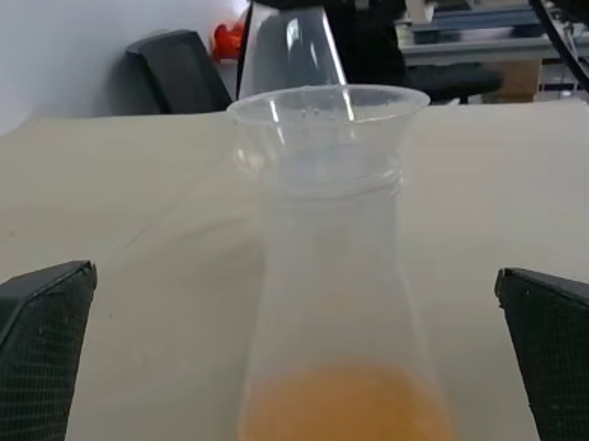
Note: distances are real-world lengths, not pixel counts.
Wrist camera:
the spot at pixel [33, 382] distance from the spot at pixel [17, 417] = 0.6 centimetres
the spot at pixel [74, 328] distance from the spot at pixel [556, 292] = 7.3 centimetres
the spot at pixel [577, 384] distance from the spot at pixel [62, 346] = 7.0 centimetres
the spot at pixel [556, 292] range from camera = 9.0 centimetres
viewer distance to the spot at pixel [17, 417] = 6.6 centimetres
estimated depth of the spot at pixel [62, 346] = 8.3 centimetres
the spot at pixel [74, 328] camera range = 9.0 centimetres
